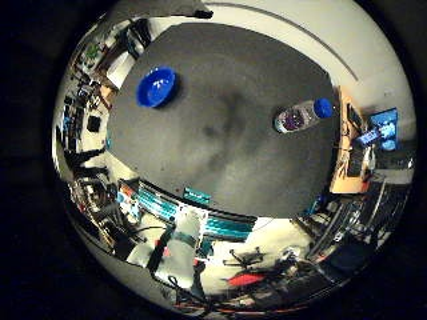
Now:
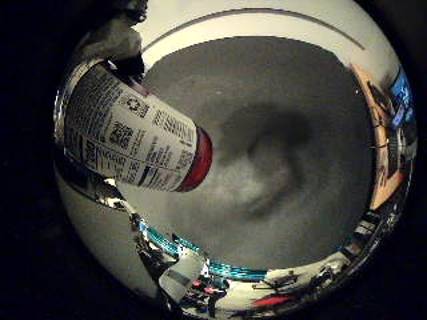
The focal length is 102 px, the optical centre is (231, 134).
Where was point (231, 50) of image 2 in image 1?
[255, 45]
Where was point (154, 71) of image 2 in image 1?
[172, 36]
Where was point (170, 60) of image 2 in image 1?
[192, 31]
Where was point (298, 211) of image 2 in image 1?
[284, 166]
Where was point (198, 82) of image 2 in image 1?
[226, 63]
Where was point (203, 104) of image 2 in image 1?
[231, 83]
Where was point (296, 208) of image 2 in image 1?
[284, 164]
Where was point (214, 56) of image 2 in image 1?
[240, 45]
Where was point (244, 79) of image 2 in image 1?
[263, 74]
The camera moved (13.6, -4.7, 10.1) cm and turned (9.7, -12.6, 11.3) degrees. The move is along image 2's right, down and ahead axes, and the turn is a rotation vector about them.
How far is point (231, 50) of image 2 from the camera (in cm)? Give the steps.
Match in image 1: (255, 45)
Lens distortion: too large to triangulate
Estimated depth ≈ 37.4 cm
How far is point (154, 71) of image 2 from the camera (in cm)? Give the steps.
Match in image 1: (172, 36)
Lens distortion: too large to triangulate
Estimated depth ≈ 48.4 cm
